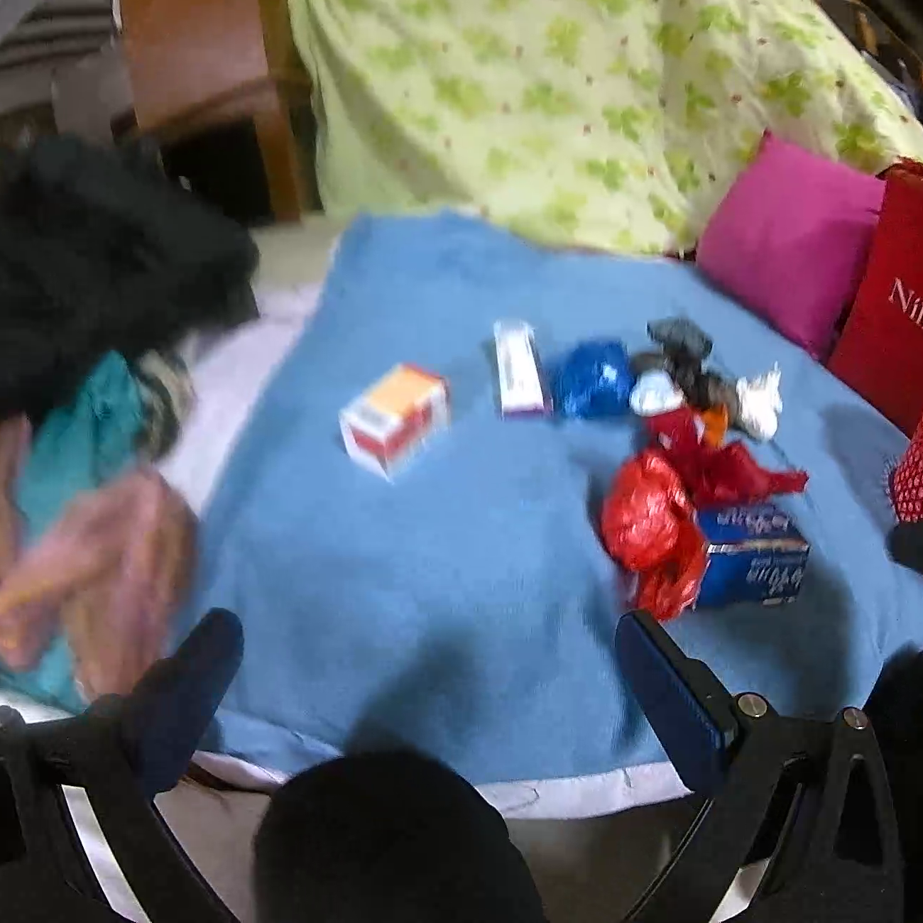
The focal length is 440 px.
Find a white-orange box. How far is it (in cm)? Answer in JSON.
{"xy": [393, 418], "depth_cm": 31.5}
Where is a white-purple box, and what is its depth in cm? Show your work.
Location: (518, 370)
Endpoints: (496, 369), (539, 365)
Apparent size = √((539 − 496)² + (369 − 365)²) = 43 px
Real size ≈ 4.0 cm
Depth = focal length × real size ÷ apparent size = 440 × 4.0 ÷ 43 = 40.9 cm
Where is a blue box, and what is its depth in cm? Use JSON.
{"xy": [752, 554], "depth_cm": 21.7}
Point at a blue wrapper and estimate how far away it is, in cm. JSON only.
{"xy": [593, 379], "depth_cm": 33.4}
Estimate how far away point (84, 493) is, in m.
0.278
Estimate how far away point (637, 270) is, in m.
0.615
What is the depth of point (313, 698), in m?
0.238
